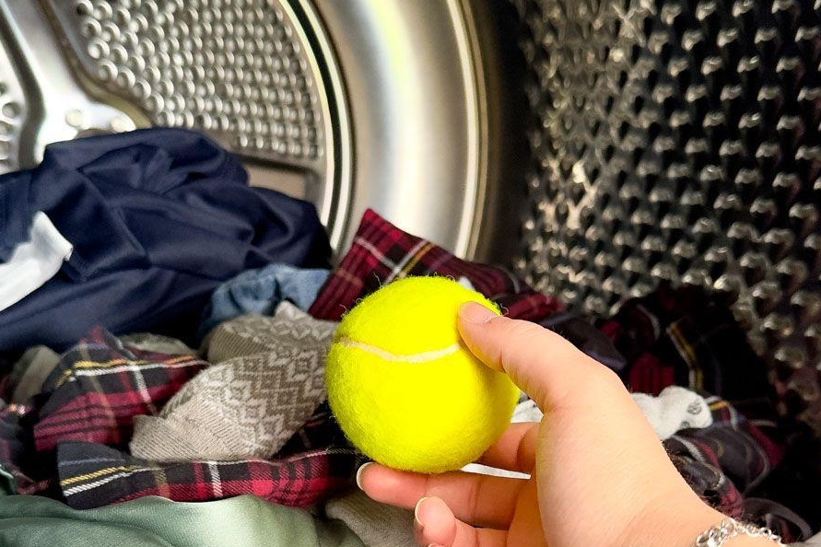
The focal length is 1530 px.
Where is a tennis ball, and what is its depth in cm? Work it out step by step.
Position in the image: (416, 379)
Edge pixels: (374, 295), (456, 467)
Span in the image = sqrt((456 - 374)^2 + (467 - 295)^2) = 191 px
Real span ≈ 6.7 cm
Distance from the camera = focal length * real span / span in the image = 1530 * 6.7 / 191 = 53.7 cm
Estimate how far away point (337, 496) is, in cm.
60.8
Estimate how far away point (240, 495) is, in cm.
57.0
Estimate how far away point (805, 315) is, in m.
0.680
